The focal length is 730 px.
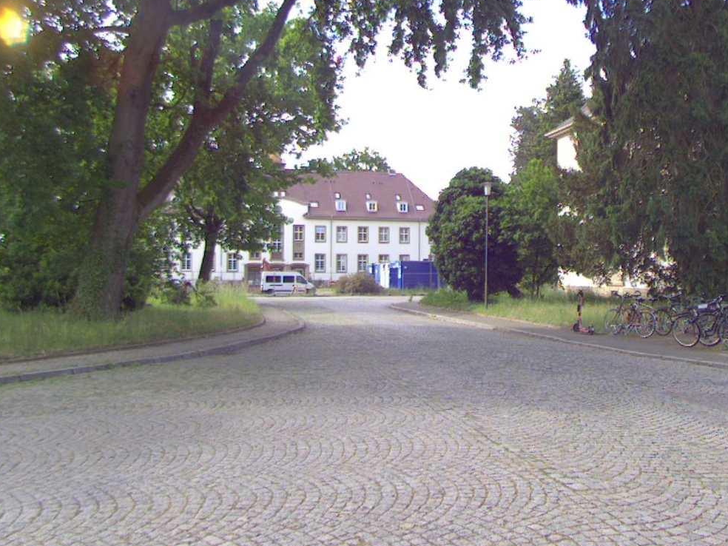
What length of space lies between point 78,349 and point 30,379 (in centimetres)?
334

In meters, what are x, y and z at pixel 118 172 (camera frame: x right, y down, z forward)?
(-6.38, -2.52, 19.39)

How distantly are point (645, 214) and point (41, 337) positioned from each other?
18903 mm

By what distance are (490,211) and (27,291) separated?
19.7 metres

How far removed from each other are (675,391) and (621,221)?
1690cm

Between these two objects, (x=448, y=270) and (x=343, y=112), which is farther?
(x=343, y=112)

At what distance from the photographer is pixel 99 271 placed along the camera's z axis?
19790mm

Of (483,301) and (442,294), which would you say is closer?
(483,301)

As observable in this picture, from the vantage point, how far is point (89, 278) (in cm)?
1974

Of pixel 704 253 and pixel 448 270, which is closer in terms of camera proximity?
pixel 704 253

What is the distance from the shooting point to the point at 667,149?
78.5 ft

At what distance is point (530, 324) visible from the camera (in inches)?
884

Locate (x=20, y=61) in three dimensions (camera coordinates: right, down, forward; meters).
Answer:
(-5.80, -3.46, 12.64)

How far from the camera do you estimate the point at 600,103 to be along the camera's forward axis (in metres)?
26.5

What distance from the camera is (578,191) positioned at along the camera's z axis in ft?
92.6

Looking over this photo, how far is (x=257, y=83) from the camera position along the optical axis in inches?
868

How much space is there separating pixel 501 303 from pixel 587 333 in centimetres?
1072

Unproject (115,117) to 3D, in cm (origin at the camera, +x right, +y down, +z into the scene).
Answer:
(-635, -385, 1904)

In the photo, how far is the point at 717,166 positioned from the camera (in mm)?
23980

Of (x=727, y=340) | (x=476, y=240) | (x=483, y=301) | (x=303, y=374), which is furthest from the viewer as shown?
(x=476, y=240)

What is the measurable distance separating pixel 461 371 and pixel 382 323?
38.0ft

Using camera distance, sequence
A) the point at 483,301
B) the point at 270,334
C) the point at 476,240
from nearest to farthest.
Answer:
the point at 270,334 → the point at 483,301 → the point at 476,240

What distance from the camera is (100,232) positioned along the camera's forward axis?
64.8ft
